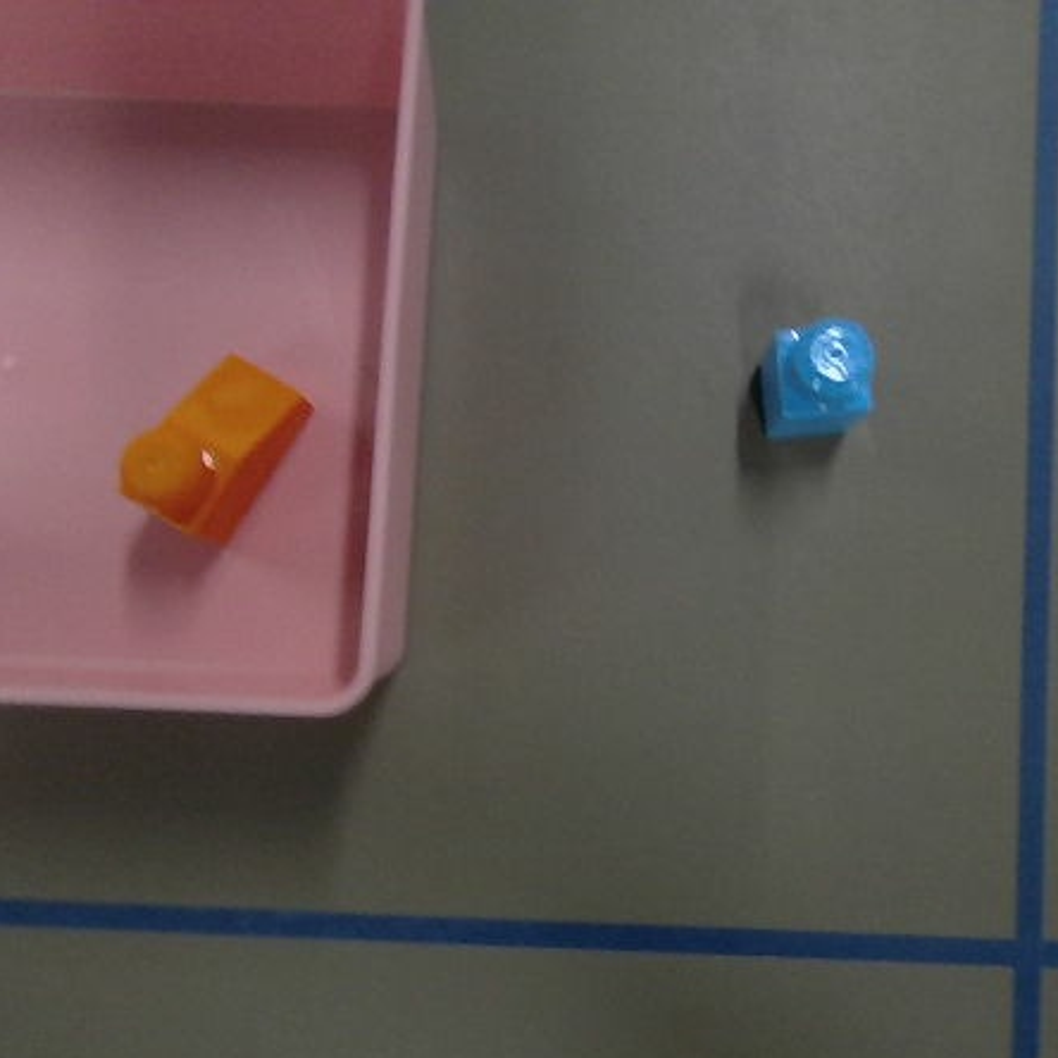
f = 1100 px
### If this photo were printed on thin paper and viewed from the front, which side would the small light blue block @ 820,368 be on, right or left?
[A] left
[B] right
B

### If someone behind the camera can't find the orange block @ 201,465, should I say check to the right or left of the small light blue block @ 820,368?
[A] right
[B] left
B

